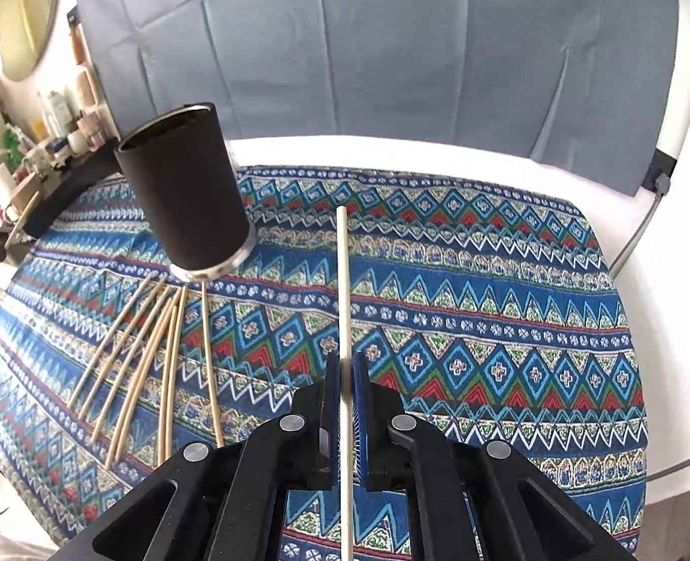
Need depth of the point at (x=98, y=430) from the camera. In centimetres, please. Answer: 19.7
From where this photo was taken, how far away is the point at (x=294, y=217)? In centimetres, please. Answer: 37.4
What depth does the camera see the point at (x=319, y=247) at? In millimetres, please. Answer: 331
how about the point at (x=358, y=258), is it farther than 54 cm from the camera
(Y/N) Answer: N
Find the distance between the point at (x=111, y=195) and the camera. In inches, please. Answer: 18.8
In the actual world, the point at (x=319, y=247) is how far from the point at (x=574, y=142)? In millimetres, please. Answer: 459
